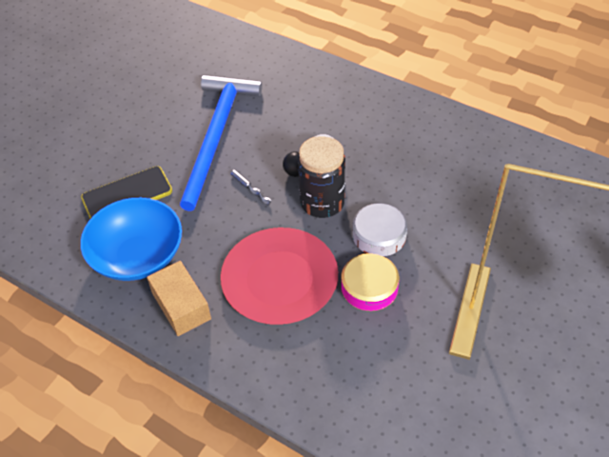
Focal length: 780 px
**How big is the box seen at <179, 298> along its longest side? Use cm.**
10 centimeters

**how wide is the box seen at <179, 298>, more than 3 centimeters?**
Yes

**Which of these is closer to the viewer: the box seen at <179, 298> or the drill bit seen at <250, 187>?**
The box

